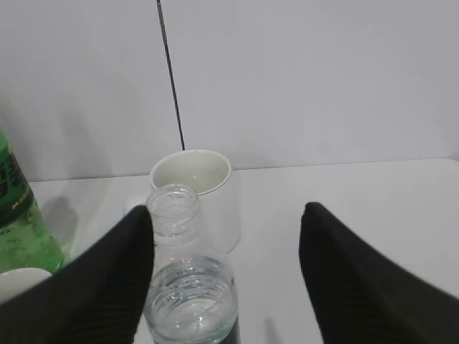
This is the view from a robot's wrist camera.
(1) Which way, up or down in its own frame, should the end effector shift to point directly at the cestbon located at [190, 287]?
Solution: In the gripper's own frame, the vertical direction toward the cestbon located at [190, 287] is down.
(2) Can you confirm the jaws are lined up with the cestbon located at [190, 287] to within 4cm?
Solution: No
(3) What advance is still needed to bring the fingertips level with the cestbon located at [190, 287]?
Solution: The remaining forward travel before the fingers are even with the cestbon located at [190, 287] is 4.3cm.
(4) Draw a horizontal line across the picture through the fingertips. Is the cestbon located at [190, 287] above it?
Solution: No.
